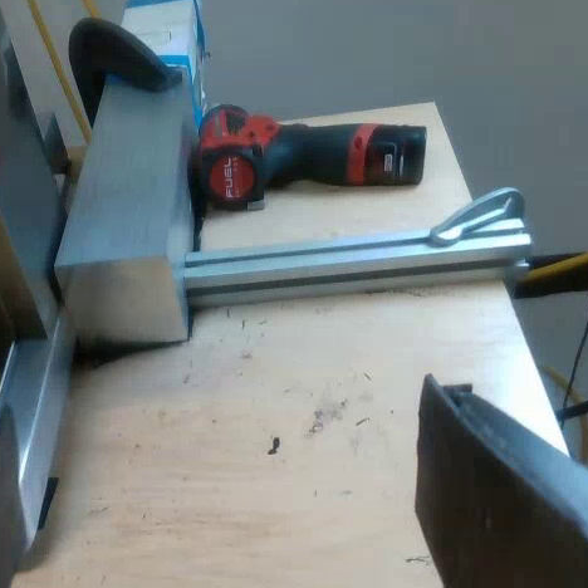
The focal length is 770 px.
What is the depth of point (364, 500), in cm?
42.5
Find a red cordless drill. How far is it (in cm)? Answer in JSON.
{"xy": [305, 161], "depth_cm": 65.9}
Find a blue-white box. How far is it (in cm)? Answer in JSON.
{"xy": [167, 23], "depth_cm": 77.7}
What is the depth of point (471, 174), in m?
1.341
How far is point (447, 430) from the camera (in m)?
0.102
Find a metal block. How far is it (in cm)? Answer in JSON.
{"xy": [123, 223], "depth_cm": 53.1}
